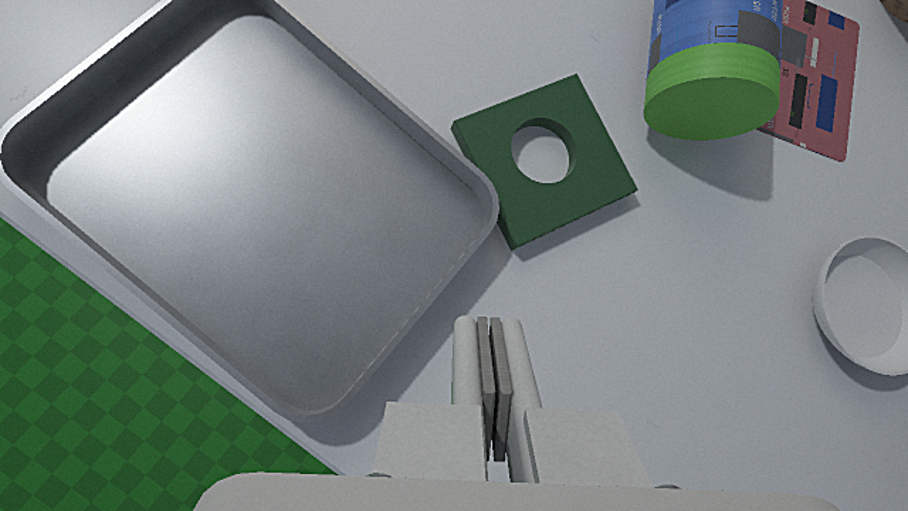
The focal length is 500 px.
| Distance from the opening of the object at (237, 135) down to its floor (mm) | 15 |
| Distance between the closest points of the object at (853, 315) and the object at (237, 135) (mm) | 153 |
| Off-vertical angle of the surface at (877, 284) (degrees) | 90 |
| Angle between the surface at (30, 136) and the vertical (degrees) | 0 |
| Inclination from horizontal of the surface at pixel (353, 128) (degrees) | 0 |
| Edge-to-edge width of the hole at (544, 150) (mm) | 30 |
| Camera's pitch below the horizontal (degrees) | 75 |
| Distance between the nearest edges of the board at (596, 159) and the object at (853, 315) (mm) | 93 |
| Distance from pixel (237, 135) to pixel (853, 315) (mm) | 288 |
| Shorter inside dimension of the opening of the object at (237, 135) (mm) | 111 |
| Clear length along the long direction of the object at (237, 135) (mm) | 146 |
